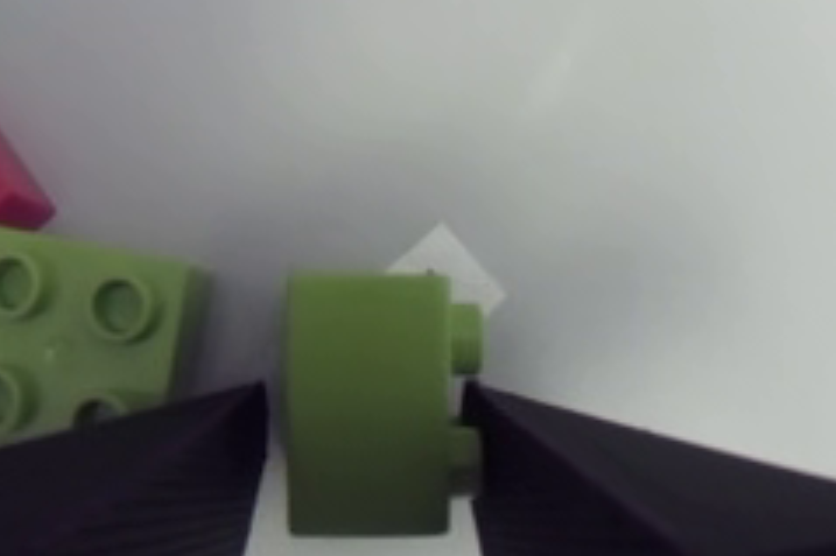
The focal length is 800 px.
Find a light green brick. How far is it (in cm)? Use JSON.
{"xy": [369, 403], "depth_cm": 8.6}
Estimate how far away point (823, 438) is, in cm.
12.1
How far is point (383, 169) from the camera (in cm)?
12.6
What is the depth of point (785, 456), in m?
0.120
